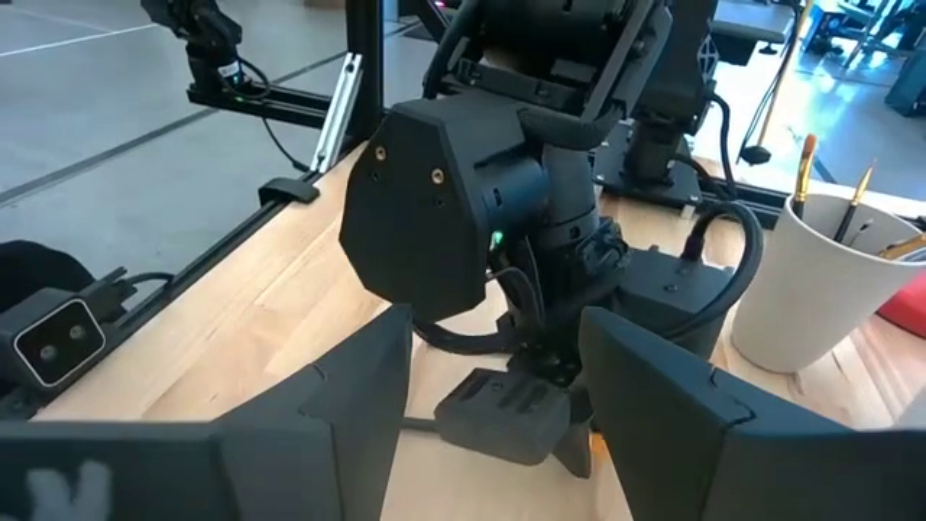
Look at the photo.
the white cup seen at (825, 282) lateral side - right
